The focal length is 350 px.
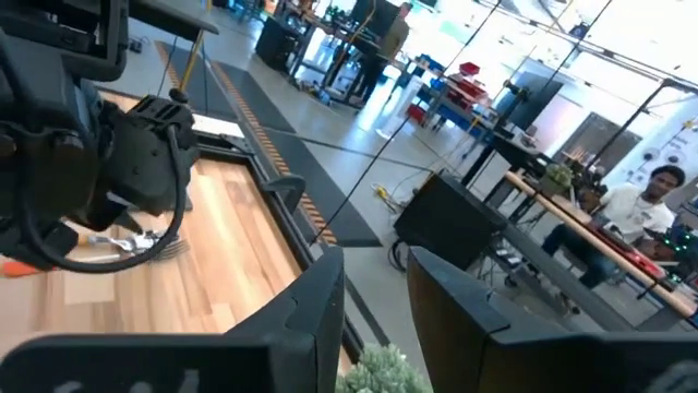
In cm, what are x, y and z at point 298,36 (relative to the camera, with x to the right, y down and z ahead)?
(-64.1, -215.1, 464.6)

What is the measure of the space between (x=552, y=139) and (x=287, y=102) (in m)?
3.247

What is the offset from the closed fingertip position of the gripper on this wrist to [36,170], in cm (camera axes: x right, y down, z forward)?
(-16.8, -3.3, 6.7)

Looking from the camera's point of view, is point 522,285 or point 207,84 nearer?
point 522,285

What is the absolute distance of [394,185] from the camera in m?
3.727

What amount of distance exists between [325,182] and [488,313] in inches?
113.31

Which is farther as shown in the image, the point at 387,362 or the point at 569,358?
the point at 387,362

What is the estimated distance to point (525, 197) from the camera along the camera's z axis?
109.14 inches

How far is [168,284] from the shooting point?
422mm

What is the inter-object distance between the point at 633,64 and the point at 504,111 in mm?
2528

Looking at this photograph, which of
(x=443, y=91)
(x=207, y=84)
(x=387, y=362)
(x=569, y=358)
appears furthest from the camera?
(x=443, y=91)

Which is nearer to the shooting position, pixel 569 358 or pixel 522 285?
pixel 569 358

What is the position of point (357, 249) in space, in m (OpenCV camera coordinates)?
(0.071, 0.340, 2.397)

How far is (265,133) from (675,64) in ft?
15.530

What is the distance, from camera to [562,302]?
2.757 meters

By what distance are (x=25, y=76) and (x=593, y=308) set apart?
2.958 metres

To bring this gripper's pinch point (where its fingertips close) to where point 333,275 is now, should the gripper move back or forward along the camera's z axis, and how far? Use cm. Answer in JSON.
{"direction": "back", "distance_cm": 2.7}

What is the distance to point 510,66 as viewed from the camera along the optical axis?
16.551 feet

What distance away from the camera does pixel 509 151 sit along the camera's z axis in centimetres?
305.3

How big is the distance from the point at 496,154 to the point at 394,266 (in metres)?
1.765

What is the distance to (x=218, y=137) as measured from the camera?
748 millimetres

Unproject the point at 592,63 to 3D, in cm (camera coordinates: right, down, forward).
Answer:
(313.7, -172.5, 444.5)

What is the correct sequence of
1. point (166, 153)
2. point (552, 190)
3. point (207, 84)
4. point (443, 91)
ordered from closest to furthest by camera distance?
point (166, 153), point (552, 190), point (207, 84), point (443, 91)

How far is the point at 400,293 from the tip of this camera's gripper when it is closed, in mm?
2227

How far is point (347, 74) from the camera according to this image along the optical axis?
487.6cm

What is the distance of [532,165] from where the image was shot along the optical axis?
289.0cm

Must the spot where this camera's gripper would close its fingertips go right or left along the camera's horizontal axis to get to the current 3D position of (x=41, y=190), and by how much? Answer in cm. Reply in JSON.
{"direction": "left", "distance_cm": 17.1}
